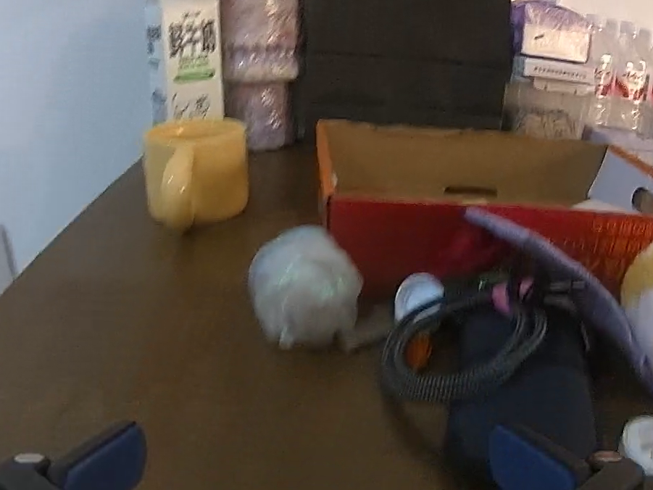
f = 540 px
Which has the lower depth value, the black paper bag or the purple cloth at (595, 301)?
The purple cloth.

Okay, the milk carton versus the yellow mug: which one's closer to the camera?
The yellow mug.

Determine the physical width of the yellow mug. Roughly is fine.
9 cm.

